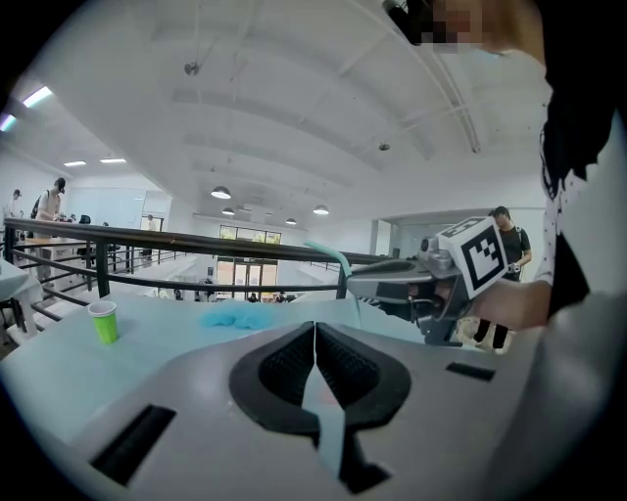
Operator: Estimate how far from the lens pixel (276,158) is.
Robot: It's roughly 13.5 ft from the lens.
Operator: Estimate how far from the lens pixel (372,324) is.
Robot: It's roughly 1.9 ft from the lens.
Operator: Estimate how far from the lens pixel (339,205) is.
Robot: It's roughly 20.3 ft from the lens.
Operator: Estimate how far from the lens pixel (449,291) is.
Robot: It's roughly 0.4 ft from the lens.
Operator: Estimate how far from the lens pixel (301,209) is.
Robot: It's roughly 22.9 ft from the lens.
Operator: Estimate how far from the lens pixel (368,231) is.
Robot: It's roughly 16.1 ft from the lens.
